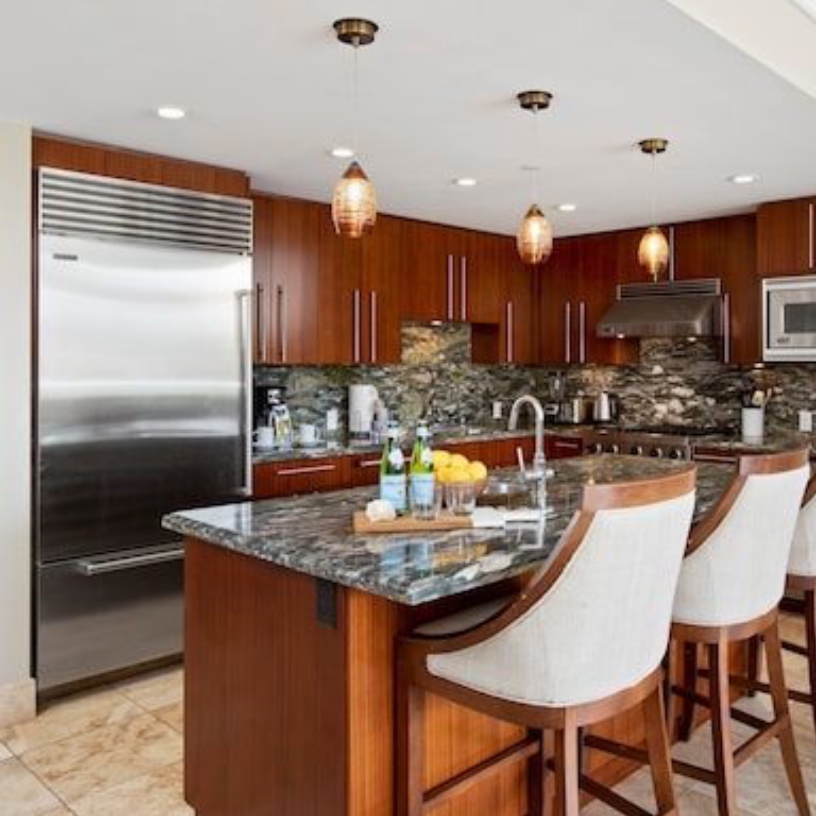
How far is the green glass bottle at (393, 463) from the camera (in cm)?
234.6
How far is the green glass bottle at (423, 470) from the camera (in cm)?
226.6
